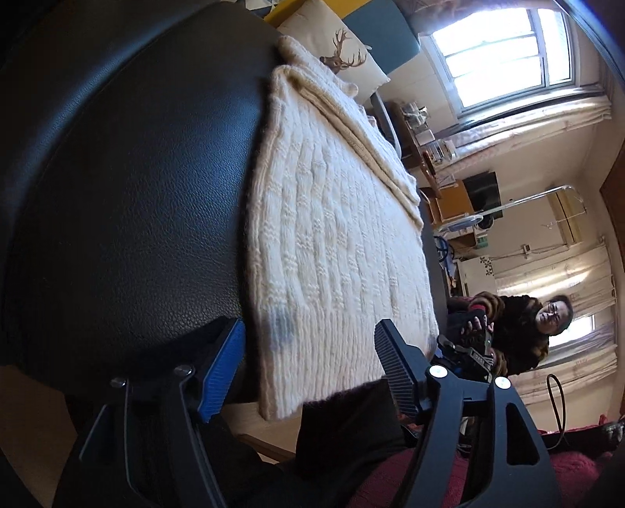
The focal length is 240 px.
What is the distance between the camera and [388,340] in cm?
9.9

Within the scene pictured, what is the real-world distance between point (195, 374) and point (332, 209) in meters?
0.178

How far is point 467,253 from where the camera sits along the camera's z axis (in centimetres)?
256.6

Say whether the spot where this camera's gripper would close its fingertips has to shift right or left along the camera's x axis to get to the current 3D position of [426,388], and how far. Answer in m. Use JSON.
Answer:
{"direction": "right", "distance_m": 0.042}

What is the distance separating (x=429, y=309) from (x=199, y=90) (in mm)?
463

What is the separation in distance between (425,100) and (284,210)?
5.297ft

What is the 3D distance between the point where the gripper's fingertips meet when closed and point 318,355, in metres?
0.039

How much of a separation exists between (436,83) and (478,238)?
6.408 ft

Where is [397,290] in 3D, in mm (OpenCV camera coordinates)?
(114, 38, 293)

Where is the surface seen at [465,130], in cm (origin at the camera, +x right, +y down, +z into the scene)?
(115.3, -95.6, 129.3)

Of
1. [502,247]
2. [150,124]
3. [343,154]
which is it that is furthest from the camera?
[502,247]

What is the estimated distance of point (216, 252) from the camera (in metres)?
0.125

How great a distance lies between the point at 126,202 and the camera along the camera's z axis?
89 millimetres

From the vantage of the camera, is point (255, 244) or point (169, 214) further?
point (255, 244)

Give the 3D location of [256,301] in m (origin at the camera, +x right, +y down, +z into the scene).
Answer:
(-0.029, 0.023, 0.132)

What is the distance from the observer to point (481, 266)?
2.369 m

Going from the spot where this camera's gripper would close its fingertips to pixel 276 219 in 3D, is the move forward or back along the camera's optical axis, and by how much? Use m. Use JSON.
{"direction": "forward", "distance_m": 0.029}

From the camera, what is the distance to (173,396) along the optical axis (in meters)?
0.057

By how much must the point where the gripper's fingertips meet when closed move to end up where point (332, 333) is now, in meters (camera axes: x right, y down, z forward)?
(0.018, 0.018, 0.040)

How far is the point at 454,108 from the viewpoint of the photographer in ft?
4.038

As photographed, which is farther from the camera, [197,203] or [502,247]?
[502,247]

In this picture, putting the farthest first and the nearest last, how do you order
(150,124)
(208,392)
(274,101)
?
(274,101), (150,124), (208,392)

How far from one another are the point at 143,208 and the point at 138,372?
77 millimetres

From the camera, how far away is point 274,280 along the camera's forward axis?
143 millimetres

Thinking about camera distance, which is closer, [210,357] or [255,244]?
[210,357]

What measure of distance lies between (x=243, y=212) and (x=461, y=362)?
460mm

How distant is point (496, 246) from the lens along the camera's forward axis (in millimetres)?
2326
